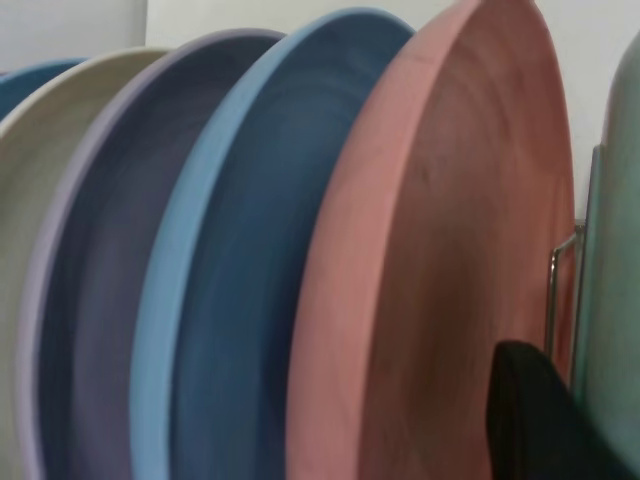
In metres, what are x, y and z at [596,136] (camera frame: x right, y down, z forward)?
(0.117, -0.048, 0.270)

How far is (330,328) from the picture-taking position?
108mm

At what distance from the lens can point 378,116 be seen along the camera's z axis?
129mm

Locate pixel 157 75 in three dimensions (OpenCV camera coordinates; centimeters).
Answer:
(-4.7, -4.8, 17.0)

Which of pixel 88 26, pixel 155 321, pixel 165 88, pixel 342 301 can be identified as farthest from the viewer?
pixel 88 26

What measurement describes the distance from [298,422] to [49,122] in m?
0.133

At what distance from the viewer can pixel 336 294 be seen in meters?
0.109

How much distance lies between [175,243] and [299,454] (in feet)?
0.174

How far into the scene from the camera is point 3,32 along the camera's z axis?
1.206 ft

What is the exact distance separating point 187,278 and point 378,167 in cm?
4.6

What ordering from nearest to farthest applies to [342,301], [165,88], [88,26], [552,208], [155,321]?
[342,301], [155,321], [165,88], [552,208], [88,26]

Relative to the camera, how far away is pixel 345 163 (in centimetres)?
12.8

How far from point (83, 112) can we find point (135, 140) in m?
0.045

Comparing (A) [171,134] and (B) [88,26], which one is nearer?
(A) [171,134]

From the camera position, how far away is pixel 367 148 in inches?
4.88

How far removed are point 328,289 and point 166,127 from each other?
90mm

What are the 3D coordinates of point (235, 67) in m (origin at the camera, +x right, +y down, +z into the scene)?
(-0.029, -0.057, 0.194)

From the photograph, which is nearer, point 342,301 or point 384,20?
point 342,301

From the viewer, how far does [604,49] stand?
0.269 meters

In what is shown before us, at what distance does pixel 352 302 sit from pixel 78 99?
0.444 feet

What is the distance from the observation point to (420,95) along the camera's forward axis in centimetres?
12.3

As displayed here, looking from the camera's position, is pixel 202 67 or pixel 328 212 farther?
pixel 202 67

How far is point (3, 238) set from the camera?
0.617ft
